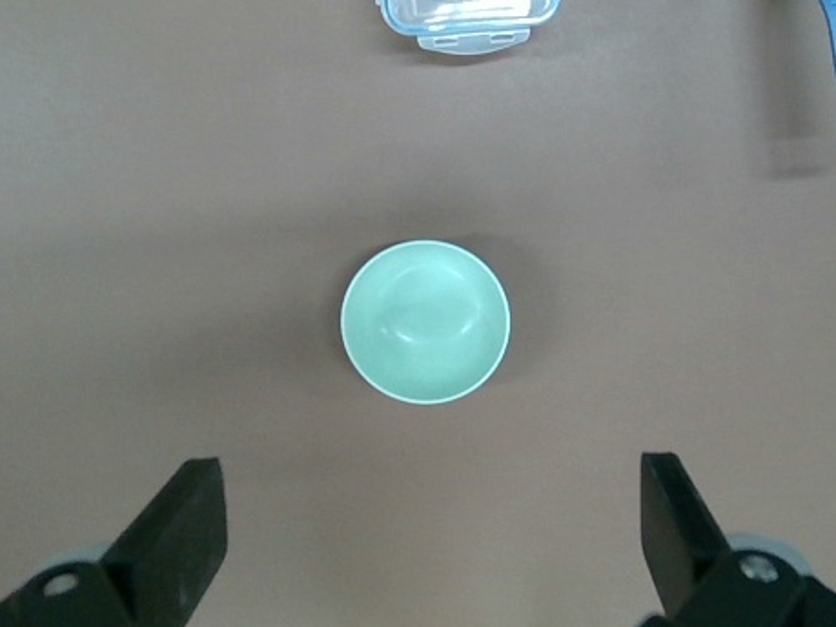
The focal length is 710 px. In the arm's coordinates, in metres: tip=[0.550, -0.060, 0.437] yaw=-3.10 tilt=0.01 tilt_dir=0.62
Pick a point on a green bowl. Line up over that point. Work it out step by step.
Green bowl: at (425, 307)
Spot straight below the gripper: (465, 218)
Gap right in the image ≈ -0.035 m
Gap up in the image ≈ -0.075 m
Image right, in the arm's axes = (cos(yaw), sin(yaw)) = (cos(-3.10), sin(-3.10)) = (-0.999, -0.042)
Image up, in the arm's axes = (-sin(yaw), cos(yaw)) = (0.042, -0.999)
Move = gap right · image right + gap up · image up = -0.035 · (-0.999, -0.042) + (-0.075) · (0.042, -0.999) = (0.032, 0.076) m
Goal = tip + move = (0.550, -0.060) + (0.032, 0.076) = (0.582, 0.016) m
Distance to move = √(0.032² + 0.076²) = 0.082 m
Lined up to begin with (within 0.02 m)? 0.082 ≥ 0.02, so no
